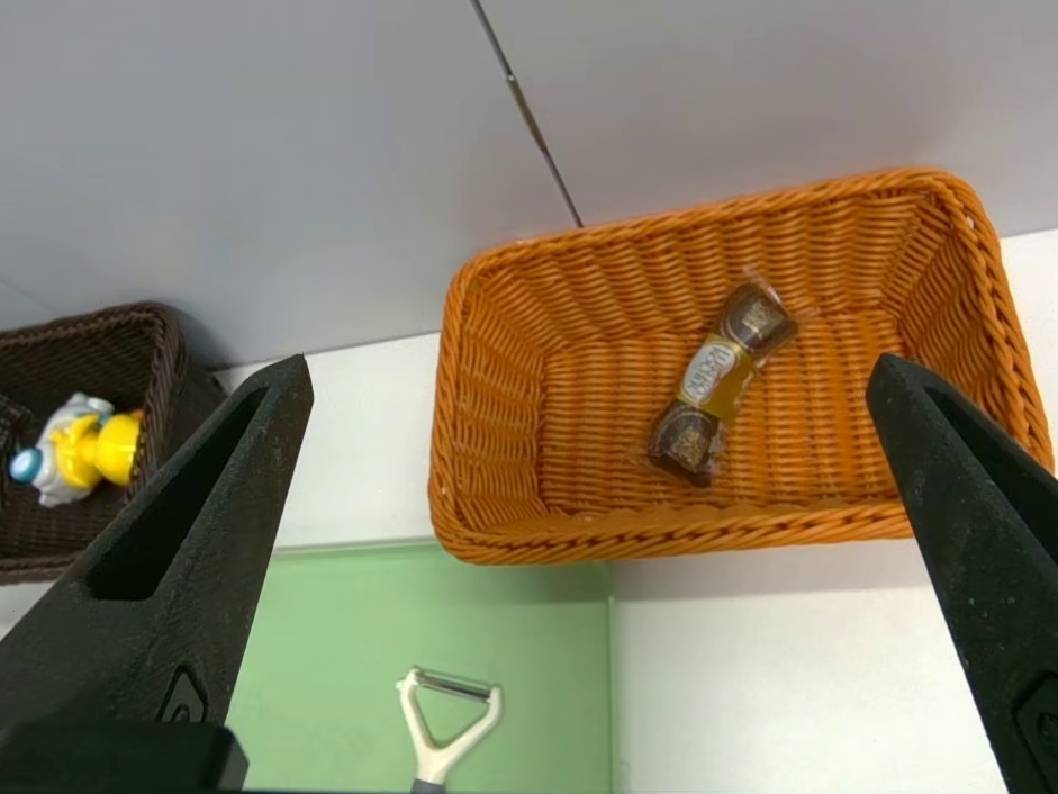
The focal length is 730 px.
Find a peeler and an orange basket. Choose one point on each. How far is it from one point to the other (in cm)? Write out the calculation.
Peeler: pixel (435, 757), depth ~ 42.0 cm
Orange basket: pixel (580, 307), depth ~ 47.5 cm
Offset in the image plane ~ 28.1 cm
Depth offset = 47.5 - 42.0 = 5.5 cm
Straight-line distance = sqrt(offset in the image plane**2 + depth offset**2) = sqrt(28.1**2 + 5.5**2) = 28.6 cm
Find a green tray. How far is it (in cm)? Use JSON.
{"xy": [370, 611], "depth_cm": 48.3}
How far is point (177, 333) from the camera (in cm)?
51.1
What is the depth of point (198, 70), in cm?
34.7
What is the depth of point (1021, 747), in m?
0.078
